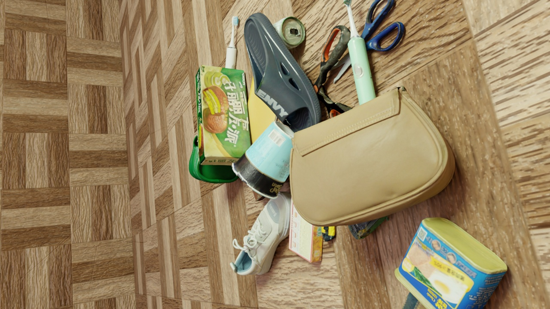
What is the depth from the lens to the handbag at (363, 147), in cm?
51.6
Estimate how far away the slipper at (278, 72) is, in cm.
73.2
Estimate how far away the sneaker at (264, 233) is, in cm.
83.6
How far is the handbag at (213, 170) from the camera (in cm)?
99.9
